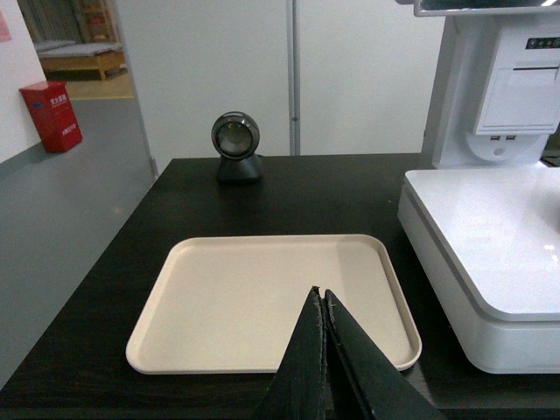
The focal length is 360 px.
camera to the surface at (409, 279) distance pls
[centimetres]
44.9 centimetres
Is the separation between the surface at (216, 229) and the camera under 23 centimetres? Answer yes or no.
No
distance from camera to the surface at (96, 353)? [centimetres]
37.3 centimetres
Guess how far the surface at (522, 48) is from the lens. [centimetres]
47.3 centimetres
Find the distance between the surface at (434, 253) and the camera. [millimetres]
404 millimetres
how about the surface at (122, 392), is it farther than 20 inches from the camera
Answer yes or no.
No
